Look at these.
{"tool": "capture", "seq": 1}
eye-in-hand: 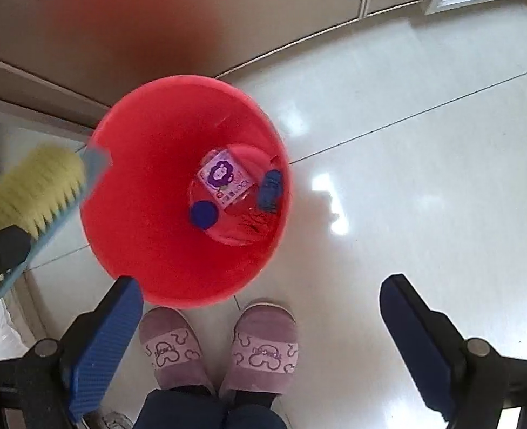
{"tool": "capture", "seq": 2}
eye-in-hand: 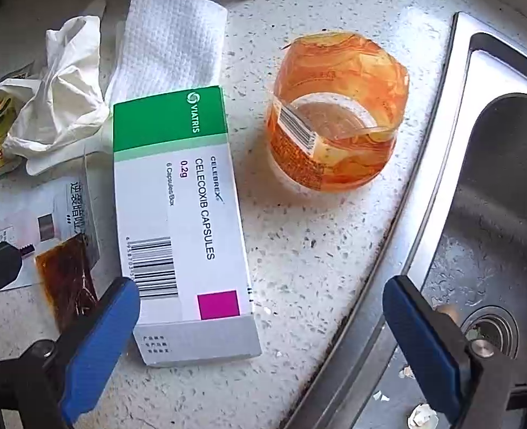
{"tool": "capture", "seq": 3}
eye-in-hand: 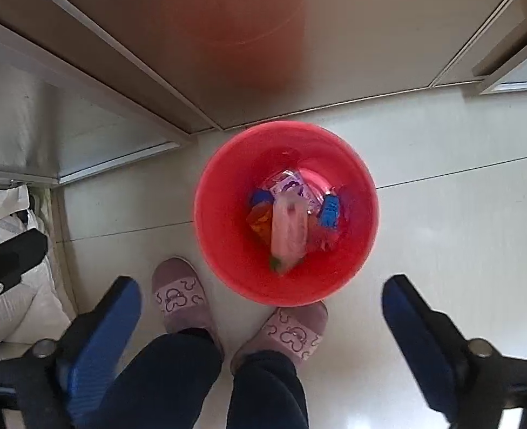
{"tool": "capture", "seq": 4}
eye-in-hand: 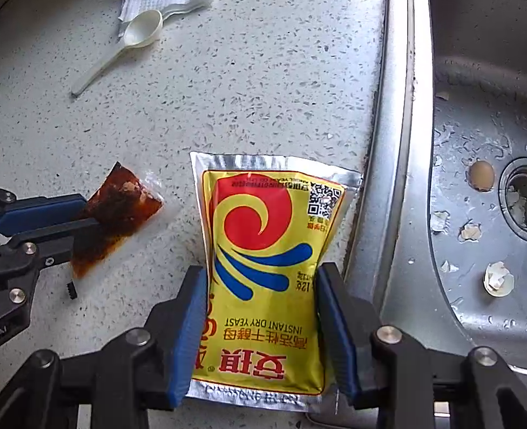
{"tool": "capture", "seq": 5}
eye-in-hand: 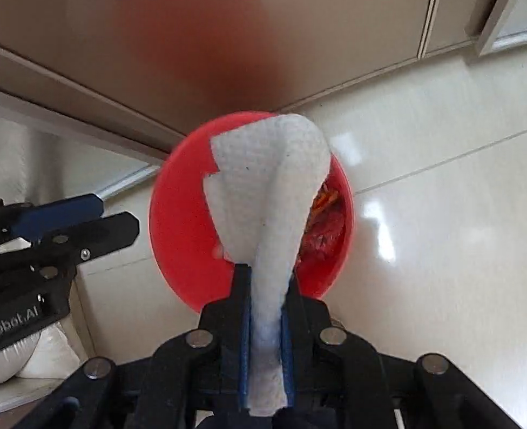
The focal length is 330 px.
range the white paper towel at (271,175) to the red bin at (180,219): 11.1 inches
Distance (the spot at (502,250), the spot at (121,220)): 19.4 inches
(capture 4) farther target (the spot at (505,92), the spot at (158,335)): the spot at (505,92)
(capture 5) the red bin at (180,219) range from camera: 14.8 inches
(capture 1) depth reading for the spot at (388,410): 18.2 inches
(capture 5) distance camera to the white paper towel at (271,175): 4.4 inches
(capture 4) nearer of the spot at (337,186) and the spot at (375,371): the spot at (375,371)
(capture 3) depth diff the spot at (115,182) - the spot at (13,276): 21.1 inches
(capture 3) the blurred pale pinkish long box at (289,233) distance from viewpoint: 19.6 inches
